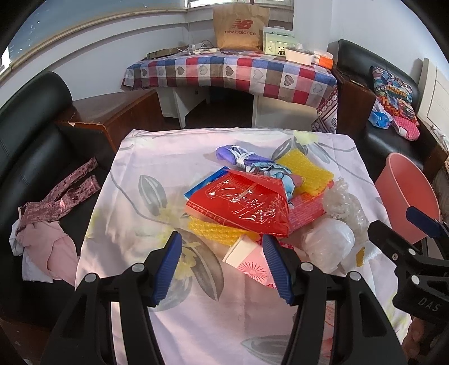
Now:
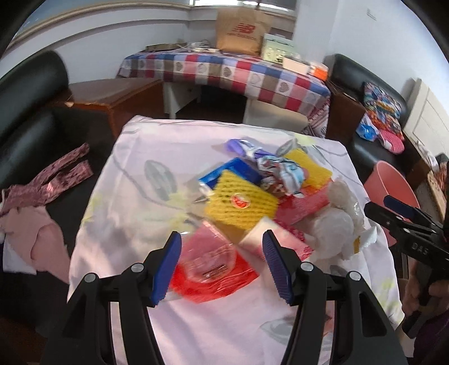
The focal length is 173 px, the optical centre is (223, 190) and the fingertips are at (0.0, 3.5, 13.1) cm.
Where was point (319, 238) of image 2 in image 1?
[310, 255]
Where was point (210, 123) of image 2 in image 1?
[203, 130]
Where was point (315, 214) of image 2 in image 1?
[311, 224]
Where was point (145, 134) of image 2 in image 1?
[140, 149]
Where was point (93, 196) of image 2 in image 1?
[93, 213]
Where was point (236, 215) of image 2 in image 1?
[220, 230]
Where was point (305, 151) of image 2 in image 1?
[305, 151]
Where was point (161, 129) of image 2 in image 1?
[154, 142]
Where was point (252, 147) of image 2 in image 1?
[244, 153]
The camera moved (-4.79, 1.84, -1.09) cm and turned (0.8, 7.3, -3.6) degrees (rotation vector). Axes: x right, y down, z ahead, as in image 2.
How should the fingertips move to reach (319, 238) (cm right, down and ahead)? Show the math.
In image 1: (310, 255)
Lens distortion: too large to triangulate
Estimated depth ≈ 18.0 cm
Right of the camera ≈ 11.6 cm
Down from the camera ≈ 5.8 cm
Offset = (right, down, depth) - fingertips = (11.6, 5.8, 18.0) - (0.0, 3.5, 13.1) = (11.6, 2.3, 4.9) cm
Between the fingers? no
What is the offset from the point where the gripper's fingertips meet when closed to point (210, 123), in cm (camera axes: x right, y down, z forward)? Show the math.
In image 1: (203, 130)
Lens distortion: small
With the camera's turn undone = (203, 130) rotated by (-0.8, -7.3, 3.6) degrees = (184, 130)
Disparity in x = 184 - 210 = -26 px
Pixels from centre = 184 - 223 = -39 px
Depth = (focal length · move right - pixels from centre · move ahead) / disparity = (173 · (-4.79) - (-39) · (-1.09)) / (-26) = (-828.67 - 42.51) / (-26) = -871.18 / (-26) = 33.5 cm
Right of the camera ≈ -2.5 cm
Down from the camera ≈ -13.8 cm
Offset = (right, down, depth) - fingertips = (-2.5, -13.8, 33.5) - (0.0, 3.5, 13.1) = (-2.5, -17.3, 20.4) cm
Between the fingers? no
